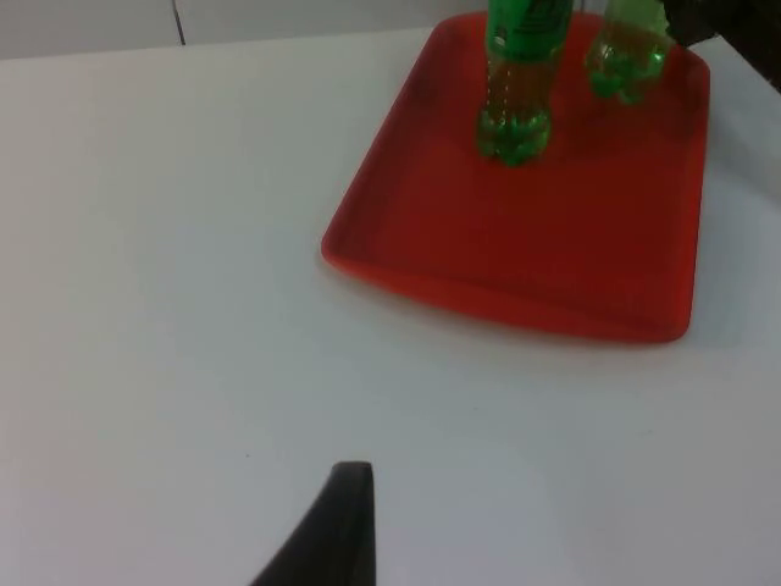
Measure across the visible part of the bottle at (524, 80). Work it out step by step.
Actual size ≈ 4.9 cm
Opposite edges: (487, 75), (552, 84)
Size in the image = √((552 − 487)² + (84 − 75)²) = 66 px
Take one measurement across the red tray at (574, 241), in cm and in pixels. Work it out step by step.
Actual size ≈ 25.8 cm
Opposite edges: (372, 145), (700, 192)
Size in the image = √((700 − 372)² + (192 − 145)²) = 331 px
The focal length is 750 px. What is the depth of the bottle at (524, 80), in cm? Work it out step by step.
Depth = focal length × actual size ÷ size in the image = 750 × 4.9 ÷ 66 = 55.7 cm
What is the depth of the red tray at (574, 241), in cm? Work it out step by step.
Depth = focal length × actual size ÷ size in the image = 750 × 25.8 ÷ 331 = 58.5 cm
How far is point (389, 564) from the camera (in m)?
0.402
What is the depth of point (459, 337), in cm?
49.9
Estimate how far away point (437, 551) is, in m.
0.406
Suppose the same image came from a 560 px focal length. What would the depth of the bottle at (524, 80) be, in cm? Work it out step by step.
Depth = focal length × actual size ÷ size in the image = 560 × 4.9 ÷ 66 = 41.6 cm
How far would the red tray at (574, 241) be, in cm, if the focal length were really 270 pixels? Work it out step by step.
Depth = focal length × actual size ÷ size in the image = 270 × 25.8 ÷ 331 = 21.0 cm
